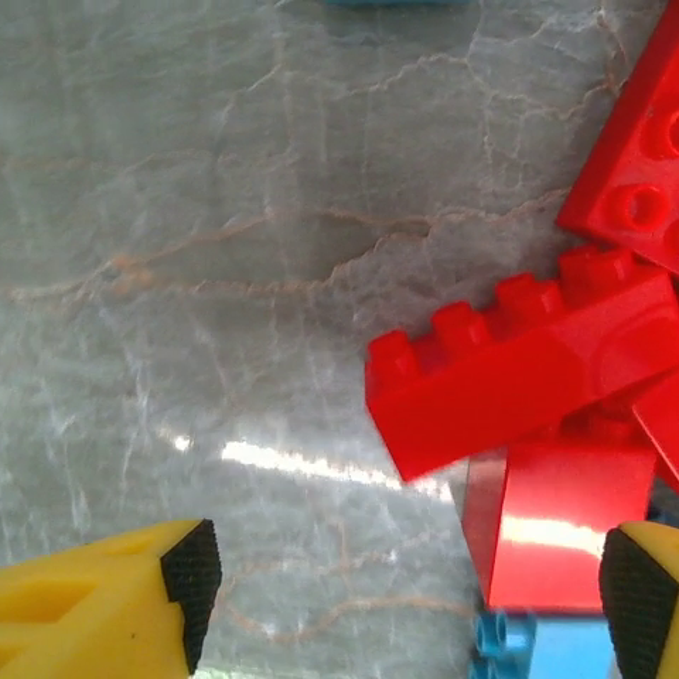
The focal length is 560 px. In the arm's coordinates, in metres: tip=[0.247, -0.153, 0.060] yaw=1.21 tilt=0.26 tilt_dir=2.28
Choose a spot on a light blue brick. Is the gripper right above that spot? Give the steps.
Light blue brick: pixel (518, 647)
Going straight down, the gripper lands at: (399, 494)
Gap right in the picture ≈ 0.027 m
Gap up in the picture ≈ -0.044 m
Picture right, in the arm's axes = (cos(yaw), sin(yaw)) = (cos(1.21), sin(1.21)) = (0.353, 0.936)
Picture up, in the arm's axes = (-sin(yaw), cos(yaw)) = (-0.936, 0.353)
Move = gap right · picture right + gap up · picture up = 0.027 · (0.353, 0.936) + (-0.044) · (-0.936, 0.353) = (0.051, 0.010) m
Target = tip + move = (0.247, -0.153) + (0.051, 0.010) = (0.298, -0.143) m
Distance to move = √(0.051² + 0.010²) = 0.052 m
Lined up (within 0.02 m)? 0.052 ≥ 0.02, so no
